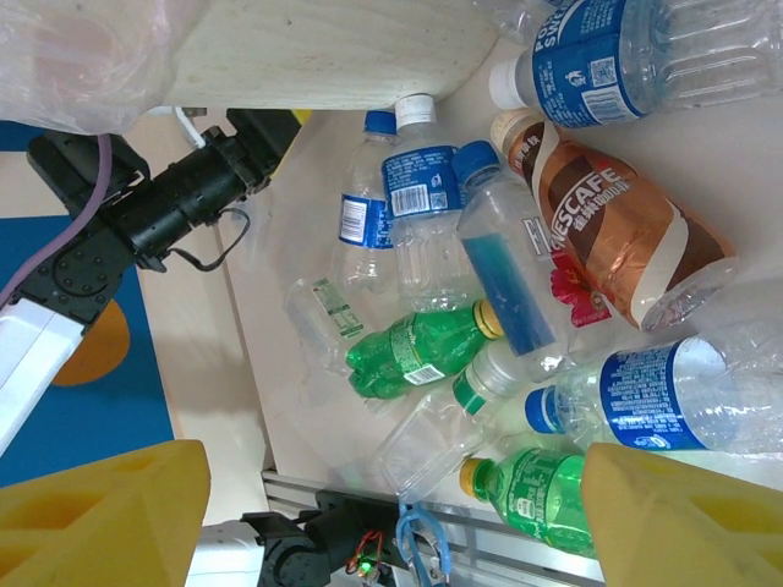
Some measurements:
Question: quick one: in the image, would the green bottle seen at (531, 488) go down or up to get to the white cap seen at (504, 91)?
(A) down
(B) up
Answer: B

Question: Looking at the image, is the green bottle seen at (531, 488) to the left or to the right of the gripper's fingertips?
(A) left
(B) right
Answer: B

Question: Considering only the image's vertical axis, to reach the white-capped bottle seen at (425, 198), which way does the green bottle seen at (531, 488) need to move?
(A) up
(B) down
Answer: A

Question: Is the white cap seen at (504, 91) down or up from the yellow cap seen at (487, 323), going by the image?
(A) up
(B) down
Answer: A

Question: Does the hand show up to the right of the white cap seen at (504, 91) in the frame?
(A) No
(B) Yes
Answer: A

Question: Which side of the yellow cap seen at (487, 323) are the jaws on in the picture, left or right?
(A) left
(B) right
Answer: A

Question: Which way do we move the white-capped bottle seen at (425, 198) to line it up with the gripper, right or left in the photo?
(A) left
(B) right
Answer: A

